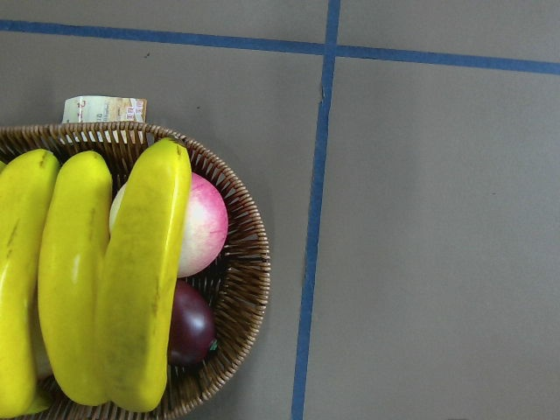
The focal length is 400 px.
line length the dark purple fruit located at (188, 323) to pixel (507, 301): 26.4 cm
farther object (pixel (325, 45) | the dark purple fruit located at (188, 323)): pixel (325, 45)
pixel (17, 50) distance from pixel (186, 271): 26.1 cm
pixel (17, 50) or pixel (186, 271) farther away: pixel (17, 50)
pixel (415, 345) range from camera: 34.3 cm
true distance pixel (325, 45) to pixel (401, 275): 21.0 cm
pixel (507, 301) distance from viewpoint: 34.3 cm
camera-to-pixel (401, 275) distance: 34.5 cm
